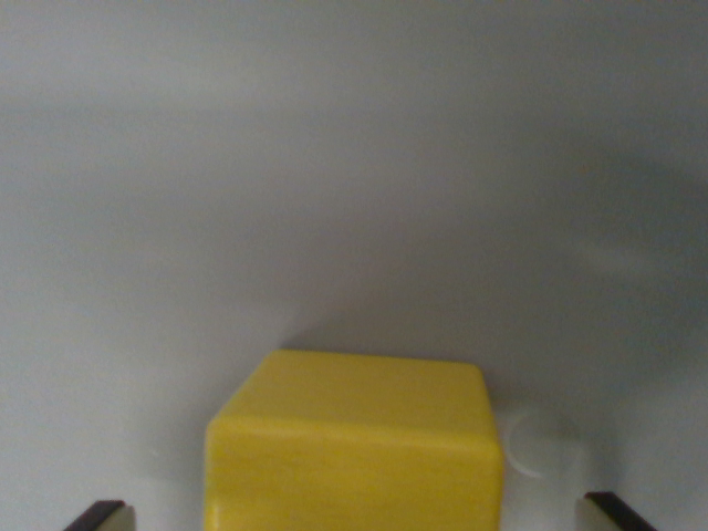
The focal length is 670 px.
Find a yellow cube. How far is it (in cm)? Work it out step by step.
Position in the image: (330, 441)
Edges: (207, 440), (497, 440)
Size in the image = 497 − 207 = 290 px
Physical size ≈ 4.2 cm
Distance from the camera = focal length × physical size ÷ size in the image = 670 × 4.2 ÷ 290 = 9.7 cm
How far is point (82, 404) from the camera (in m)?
0.145
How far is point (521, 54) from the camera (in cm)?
12.7
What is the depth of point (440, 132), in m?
0.130
